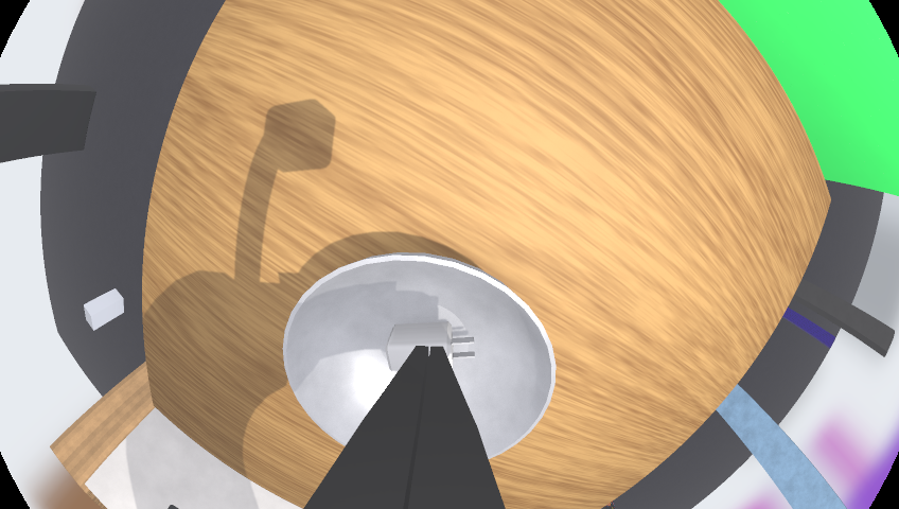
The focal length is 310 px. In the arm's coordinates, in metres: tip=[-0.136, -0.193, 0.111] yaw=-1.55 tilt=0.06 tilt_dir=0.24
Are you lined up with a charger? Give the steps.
Charger: at (422, 336)
Going straight down, the gripper lands at: (441, 281)
Offset right in the picture ≈ -0.013 m
Offset up in the picture ≈ -0.037 m
Picture right, in the arm's axes = (cos(yaw), sin(yaw)) = (cos(-1.55), sin(-1.55)) = (0.021, -1.000)
Picture up, in the arm's axes = (-sin(yaw), cos(yaw)) = (1.000, 0.021)
Move = offset right * picture right + offset up * picture up = -0.013 * (0.021, -1.000) + (-0.037) * (1.000, 0.021) = (-0.037, 0.012) m
New position = tip + move = (-0.136, -0.193) + (-0.037, 0.012) = (-0.173, -0.181) m
Distance to move = sqrt((-0.037)^2 + 0.012^2) = 0.039 m
Lined up (within 0.02 m)? 0.039 >= 0.02, so no
